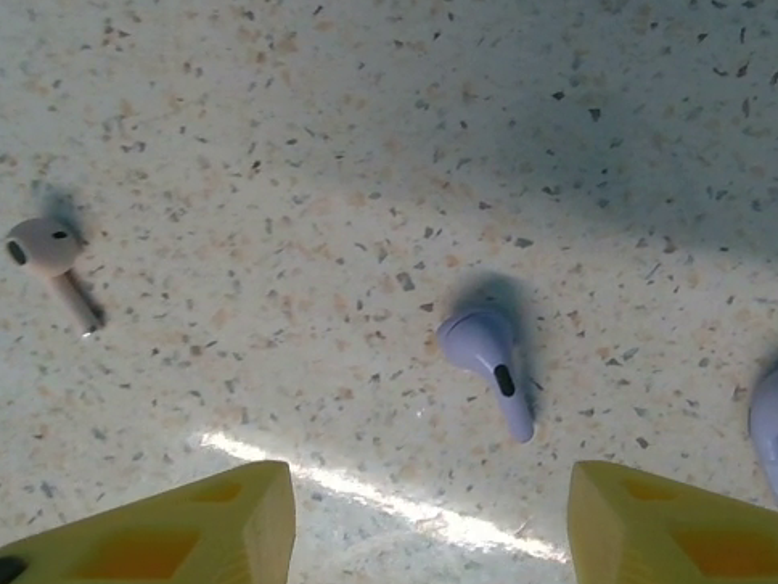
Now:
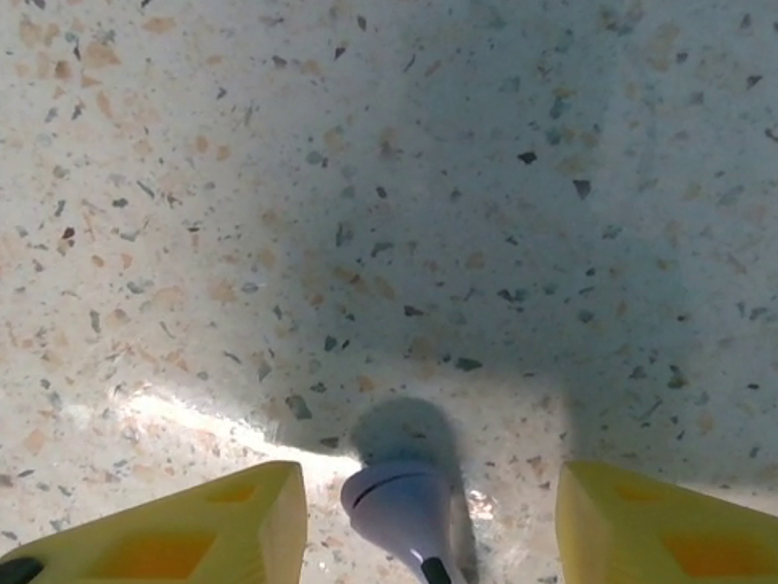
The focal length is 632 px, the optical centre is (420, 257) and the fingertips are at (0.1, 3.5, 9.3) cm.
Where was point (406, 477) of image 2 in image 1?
[481, 314]
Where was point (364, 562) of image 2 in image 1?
[451, 403]
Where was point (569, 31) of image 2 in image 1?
[581, 13]
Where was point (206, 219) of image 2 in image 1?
[347, 149]
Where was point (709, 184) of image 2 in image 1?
[679, 106]
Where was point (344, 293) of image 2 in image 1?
[438, 195]
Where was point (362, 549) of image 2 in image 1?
[450, 392]
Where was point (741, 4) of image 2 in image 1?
out of view
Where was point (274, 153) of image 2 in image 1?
[394, 103]
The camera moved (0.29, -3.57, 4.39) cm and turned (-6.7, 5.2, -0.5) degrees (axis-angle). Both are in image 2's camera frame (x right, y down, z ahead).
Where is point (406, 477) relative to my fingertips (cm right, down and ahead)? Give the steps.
In image 1: (481, 314)
Lens distortion: small
Corrected for the turn = (481, 314) rotated by (6.7, -5.2, 0.5) degrees = (423, 240)
Disparity in y = 240 − 477 = -237 px
Pixels from centre = 240 − 257 = -17 px
Depth = (focal length × move down − pixels from centre × move ahead) / disparity = (632 × (-3.57) − (-17) × 4.39) / (-237) = (-2256.24 − (-74.63)) / (-237) = -2181.61 / (-237) = 9.2 cm
Right of the camera = (x − centre x) × depth / focal length = (406 − 420) × 9.2 / 632 = -0.2 cm
Down from the camera = (y − centre y) × depth / focal length = (477 − 257) × 9.2 / 632 = 3.2 cm
Offset = (right, down, depth) − fingertips = (-0.2, 3.2, 9.2) − (0.1, 3.5, 9.3) = (-0.3, -0.3, -0.1) cm
Between the fingers? yes
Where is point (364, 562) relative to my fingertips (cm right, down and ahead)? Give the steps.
In image 1: (451, 403)
Lens distortion: small
Corrected for the turn = (451, 403) rotated by (6.7, -5.2, 0.5) degrees = (393, 327)
Disparity in y = 327 − 562 = -235 px
Pixels from centre = 327 − 257 = 70 px
Depth = (focal length × move down − pixels from centre × move ahead) / disparity = (632 × (-3.57) − 70 × 4.39) / (-235) = (-2256.24 − 307.3) / (-235) = -2563.54 / (-235) = 10.9 cm
Right of the camera = (x − centre x) × depth / focal length = (364 − 420) × 10.9 / 632 = -1.0 cm
Down from the camera = (y − centre y) × depth / focal length = (562 − 257) × 10.9 / 632 = 5.3 cm
Offset = (right, down, depth) − fingertips = (-1.0, 5.3, 10.9) − (0.1, 3.5, 9.3) = (-1.1, 1.8, 1.6) cm
Between the fingers? no
